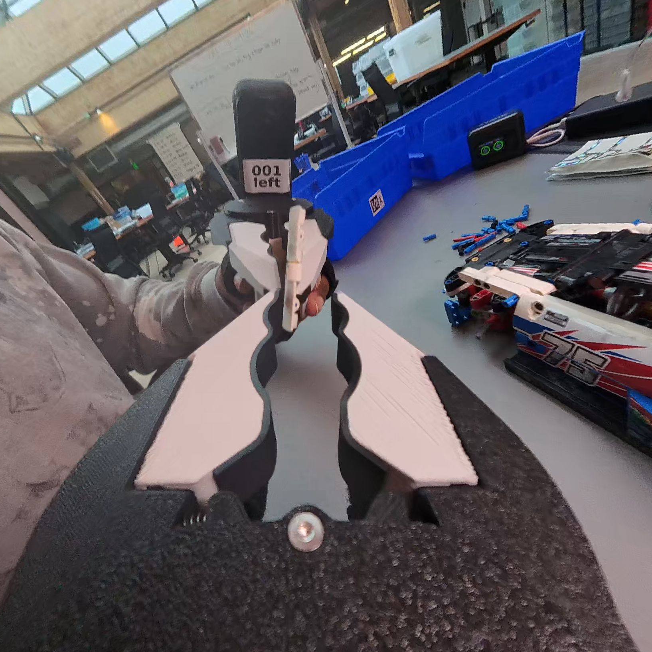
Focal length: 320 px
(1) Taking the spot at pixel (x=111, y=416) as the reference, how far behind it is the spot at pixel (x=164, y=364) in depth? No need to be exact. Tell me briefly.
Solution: About 6 inches further away.
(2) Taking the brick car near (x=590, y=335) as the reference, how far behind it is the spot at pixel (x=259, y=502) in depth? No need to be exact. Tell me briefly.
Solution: About 2 inches further away.
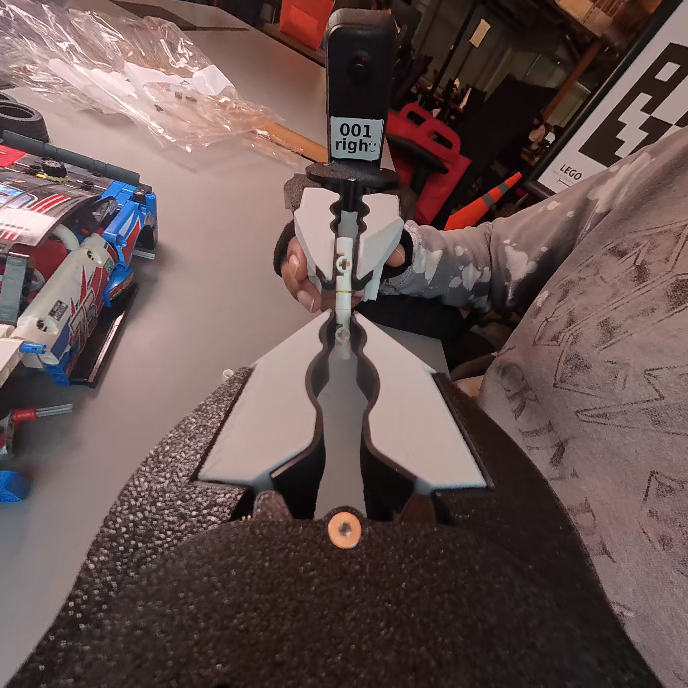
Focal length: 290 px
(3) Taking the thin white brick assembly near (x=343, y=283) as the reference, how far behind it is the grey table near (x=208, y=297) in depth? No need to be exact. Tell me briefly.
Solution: About 5 inches further away.
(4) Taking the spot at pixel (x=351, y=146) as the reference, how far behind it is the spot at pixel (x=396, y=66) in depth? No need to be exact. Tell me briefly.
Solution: About 110 inches further away.
